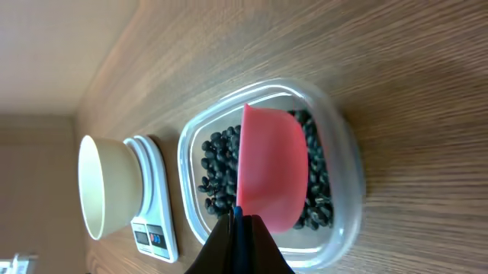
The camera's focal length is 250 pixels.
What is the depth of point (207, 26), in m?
0.32
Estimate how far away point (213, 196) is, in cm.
23.2
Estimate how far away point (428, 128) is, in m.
0.15
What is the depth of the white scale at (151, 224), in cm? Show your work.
Real size ≈ 21.6 cm
Opposite edges: (138, 135), (157, 258)
Size in pixels = √((157 - 138)² + (258 - 135)²) = 124 px
Distance = focal length · real size / size in pixels = 250 · 21.6 / 124 = 43.5 cm
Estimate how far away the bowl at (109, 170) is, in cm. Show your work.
Real size ≈ 14.1 cm
Opposite edges: (110, 139), (110, 233)
Size in pixels = 233 - 139 = 94 px
Distance = focal length · real size / size in pixels = 250 · 14.1 / 94 = 37.5 cm
